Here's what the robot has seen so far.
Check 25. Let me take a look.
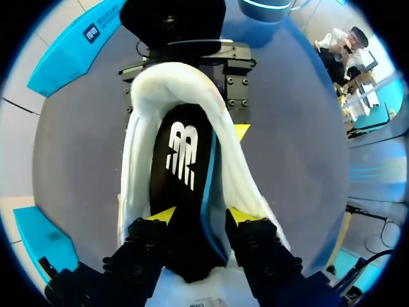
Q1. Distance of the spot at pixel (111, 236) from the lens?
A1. That's 15.8 cm.

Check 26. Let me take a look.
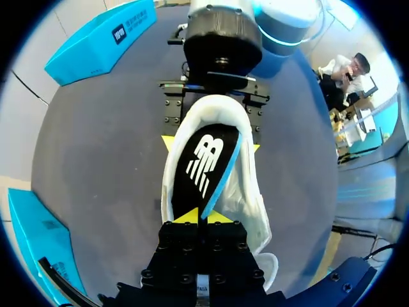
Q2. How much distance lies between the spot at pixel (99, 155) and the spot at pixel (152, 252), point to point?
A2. It comes to 19.7 cm.

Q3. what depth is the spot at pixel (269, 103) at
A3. The camera is 24.2 cm from the spot at pixel (269, 103).

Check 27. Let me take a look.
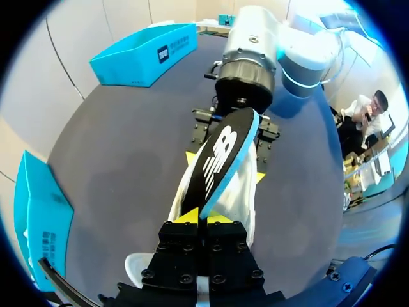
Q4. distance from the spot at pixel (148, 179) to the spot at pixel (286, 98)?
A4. Estimated: 43.9 cm.

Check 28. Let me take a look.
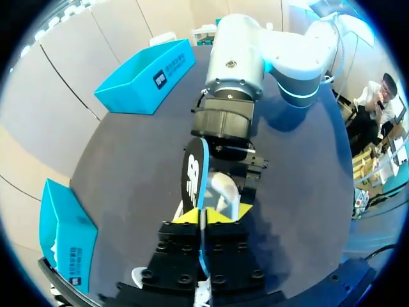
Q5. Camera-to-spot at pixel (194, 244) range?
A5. I'd estimate 7.1 cm.

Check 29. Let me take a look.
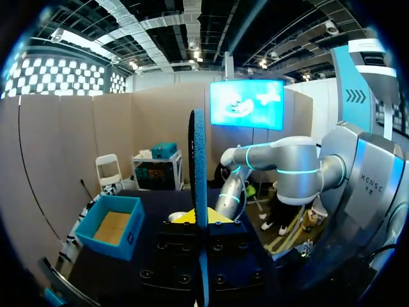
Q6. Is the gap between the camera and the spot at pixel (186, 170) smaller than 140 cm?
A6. No.

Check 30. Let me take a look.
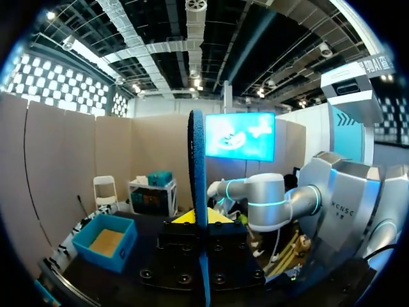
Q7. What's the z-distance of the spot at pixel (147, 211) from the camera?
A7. Roughly 209.5 cm.

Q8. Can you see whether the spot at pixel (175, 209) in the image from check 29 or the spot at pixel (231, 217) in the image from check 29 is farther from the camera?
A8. The farther one is the spot at pixel (175, 209) in the image from check 29.

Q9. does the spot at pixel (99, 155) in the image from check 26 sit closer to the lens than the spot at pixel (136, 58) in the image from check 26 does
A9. Yes.

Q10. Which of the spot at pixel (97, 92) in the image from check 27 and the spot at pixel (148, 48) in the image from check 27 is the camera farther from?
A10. The spot at pixel (97, 92) in the image from check 27 is deeper.

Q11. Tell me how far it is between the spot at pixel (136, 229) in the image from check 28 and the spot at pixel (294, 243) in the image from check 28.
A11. Estimated: 34.4 cm.

